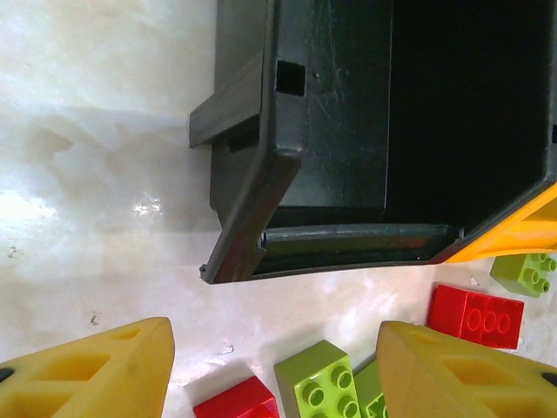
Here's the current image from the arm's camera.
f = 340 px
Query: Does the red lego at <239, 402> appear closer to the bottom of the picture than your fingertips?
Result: yes
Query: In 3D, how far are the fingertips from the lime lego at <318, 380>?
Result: 8 centimeters
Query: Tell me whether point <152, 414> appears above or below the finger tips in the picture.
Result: below
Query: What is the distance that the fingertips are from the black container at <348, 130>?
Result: 12 centimeters
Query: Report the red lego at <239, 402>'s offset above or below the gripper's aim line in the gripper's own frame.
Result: down by 7 centimeters
